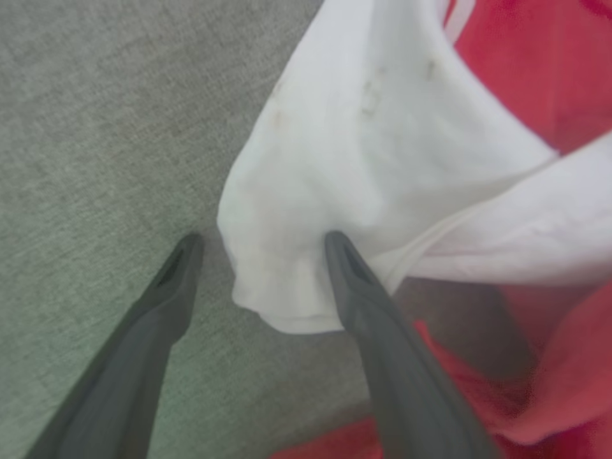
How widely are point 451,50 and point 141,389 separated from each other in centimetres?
11.5

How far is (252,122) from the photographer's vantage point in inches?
3.60

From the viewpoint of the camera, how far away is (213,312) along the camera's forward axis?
99 mm

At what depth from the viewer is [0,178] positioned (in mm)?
80

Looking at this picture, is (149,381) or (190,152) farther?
(190,152)

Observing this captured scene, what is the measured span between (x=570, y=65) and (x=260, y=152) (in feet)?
0.37

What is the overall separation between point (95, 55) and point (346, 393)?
136 mm

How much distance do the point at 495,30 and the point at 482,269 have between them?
0.256 feet

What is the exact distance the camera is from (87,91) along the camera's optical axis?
0.266 feet

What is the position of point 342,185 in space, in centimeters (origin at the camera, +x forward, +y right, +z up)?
(10.1, 1.1, 1.4)

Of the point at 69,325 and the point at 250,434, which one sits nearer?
the point at 69,325

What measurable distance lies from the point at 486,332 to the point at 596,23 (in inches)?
4.67

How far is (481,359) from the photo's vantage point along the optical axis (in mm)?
130

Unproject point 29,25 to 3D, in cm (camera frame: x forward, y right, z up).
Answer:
(7.6, -7.7, 5.7)

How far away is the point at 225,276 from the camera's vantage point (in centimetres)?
9.8

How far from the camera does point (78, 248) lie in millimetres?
87

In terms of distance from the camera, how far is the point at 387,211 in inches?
4.11

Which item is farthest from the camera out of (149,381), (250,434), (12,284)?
(250,434)

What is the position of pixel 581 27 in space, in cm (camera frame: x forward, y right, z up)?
(10.8, 9.5, 7.0)

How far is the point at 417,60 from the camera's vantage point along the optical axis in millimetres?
92

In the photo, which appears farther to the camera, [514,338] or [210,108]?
[514,338]

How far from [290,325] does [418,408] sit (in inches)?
2.06

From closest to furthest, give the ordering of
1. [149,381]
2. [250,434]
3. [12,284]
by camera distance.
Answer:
[149,381], [12,284], [250,434]
